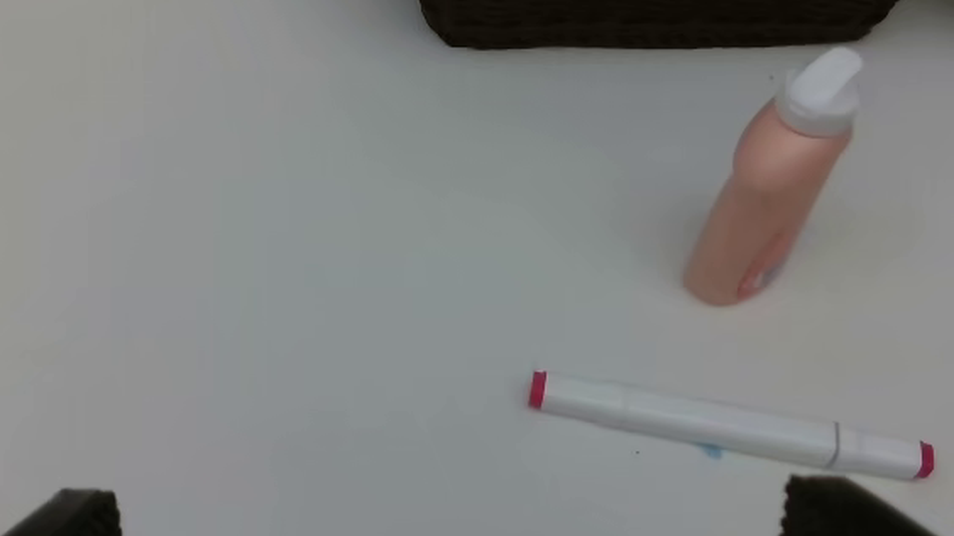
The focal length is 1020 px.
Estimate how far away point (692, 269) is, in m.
0.444
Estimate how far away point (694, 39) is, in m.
0.529
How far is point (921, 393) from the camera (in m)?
0.432
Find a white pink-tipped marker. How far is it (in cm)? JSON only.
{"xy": [726, 425], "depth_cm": 40.8}
